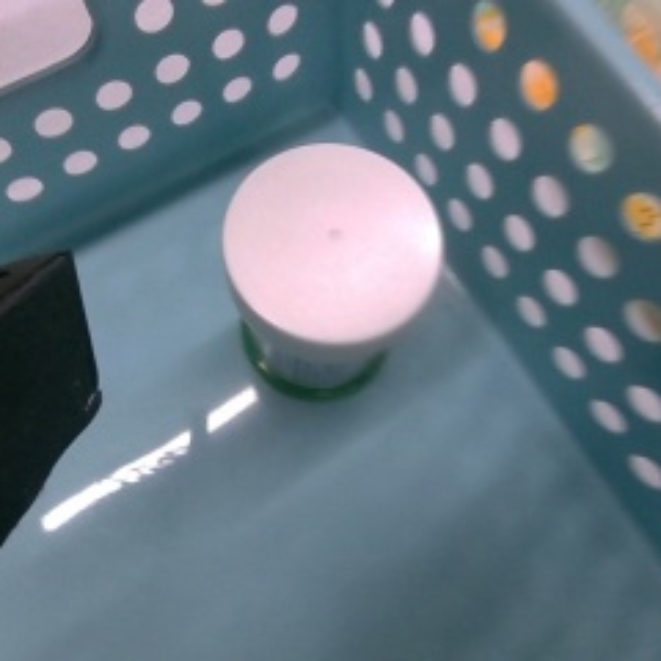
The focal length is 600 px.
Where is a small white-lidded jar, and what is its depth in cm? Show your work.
Pixel: (331, 260)
Edges: (236, 294), (439, 226)
Size in pixels = sqrt((439 - 236)**2 + (294 - 226)**2) = 214 px
Actual size ~ 3.9 cm
Depth = focal length * actual size / size in pixels = 600 * 3.9 / 214 = 10.9 cm
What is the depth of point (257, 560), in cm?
14.4
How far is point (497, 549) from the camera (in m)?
0.148
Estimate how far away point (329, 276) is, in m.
0.107
